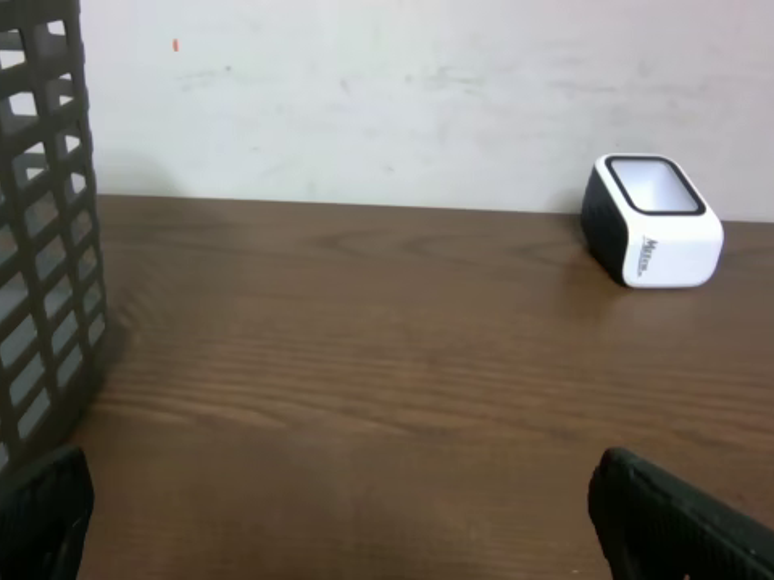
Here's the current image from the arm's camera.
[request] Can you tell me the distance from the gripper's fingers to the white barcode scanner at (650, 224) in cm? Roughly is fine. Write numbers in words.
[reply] Forty-four centimetres.
